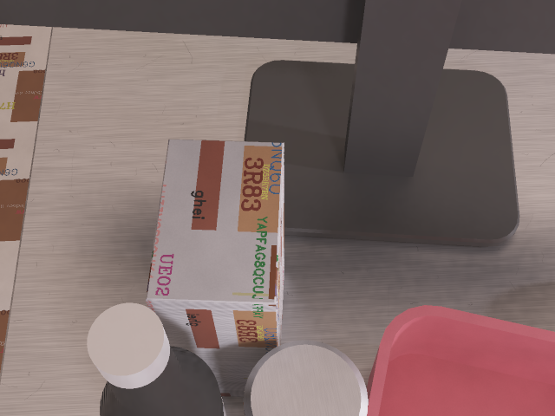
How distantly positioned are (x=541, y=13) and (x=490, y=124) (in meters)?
0.16

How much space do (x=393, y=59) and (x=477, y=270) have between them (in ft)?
0.60

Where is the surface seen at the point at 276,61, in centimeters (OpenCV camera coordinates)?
(-0.1, -12.8, 65.1)

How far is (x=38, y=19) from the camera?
505mm

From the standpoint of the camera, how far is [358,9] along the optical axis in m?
0.47

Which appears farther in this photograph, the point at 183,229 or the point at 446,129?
the point at 446,129

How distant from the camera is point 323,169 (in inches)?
23.40

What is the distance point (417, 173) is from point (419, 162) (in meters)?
0.01

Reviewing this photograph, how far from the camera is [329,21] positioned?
48.5 cm

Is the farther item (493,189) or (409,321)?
(493,189)

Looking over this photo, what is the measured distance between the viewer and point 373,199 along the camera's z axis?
1.903 ft

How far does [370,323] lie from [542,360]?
121 millimetres

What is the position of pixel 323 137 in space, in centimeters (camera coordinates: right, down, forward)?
(3.8, -5.8, 61.0)

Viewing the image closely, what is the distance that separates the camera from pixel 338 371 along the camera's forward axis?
0.40m

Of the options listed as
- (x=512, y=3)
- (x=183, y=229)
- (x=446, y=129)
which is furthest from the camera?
(x=446, y=129)

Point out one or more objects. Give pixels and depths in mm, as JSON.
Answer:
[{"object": "monitor", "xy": [385, 99], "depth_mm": 508}, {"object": "box", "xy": [220, 254], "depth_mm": 382}]

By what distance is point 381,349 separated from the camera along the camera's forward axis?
452 millimetres

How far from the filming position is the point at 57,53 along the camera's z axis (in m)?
0.67
